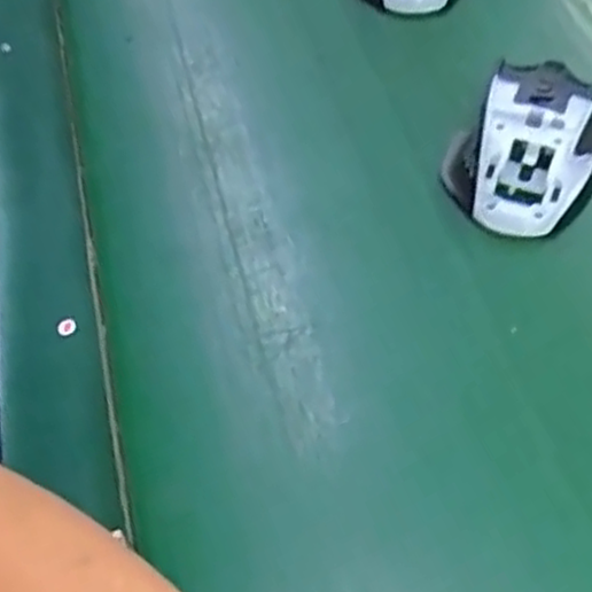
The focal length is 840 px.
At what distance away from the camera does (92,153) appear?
474mm

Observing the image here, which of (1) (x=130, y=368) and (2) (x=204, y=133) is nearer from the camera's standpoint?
(1) (x=130, y=368)

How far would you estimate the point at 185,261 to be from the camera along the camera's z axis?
16.54 inches

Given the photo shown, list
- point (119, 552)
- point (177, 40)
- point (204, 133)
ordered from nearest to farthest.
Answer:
point (119, 552)
point (204, 133)
point (177, 40)

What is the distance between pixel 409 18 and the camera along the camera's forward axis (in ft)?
1.72

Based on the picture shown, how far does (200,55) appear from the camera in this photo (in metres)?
0.50

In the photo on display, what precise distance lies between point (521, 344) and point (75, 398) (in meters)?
0.21

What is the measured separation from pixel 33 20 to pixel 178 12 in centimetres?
9.4

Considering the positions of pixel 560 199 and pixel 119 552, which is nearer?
pixel 119 552

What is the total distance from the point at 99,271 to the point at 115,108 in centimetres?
11.6

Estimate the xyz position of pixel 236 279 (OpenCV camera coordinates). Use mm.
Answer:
(-29, -8, 413)

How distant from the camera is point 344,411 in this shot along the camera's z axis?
373 mm

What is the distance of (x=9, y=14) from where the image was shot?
534 mm

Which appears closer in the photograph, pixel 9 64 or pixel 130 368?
pixel 130 368

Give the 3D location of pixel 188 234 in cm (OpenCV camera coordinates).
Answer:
(-5.5, -3.2, 43.0)

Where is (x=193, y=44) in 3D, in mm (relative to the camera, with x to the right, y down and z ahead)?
(-63, -155, 511)

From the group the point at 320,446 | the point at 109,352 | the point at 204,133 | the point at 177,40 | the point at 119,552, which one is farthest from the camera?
the point at 177,40

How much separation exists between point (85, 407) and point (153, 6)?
0.29 meters

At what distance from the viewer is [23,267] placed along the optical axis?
421mm

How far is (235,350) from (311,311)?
1.62 inches

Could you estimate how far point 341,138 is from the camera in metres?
0.46

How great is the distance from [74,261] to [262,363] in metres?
0.12

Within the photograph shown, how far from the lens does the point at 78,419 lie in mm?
382
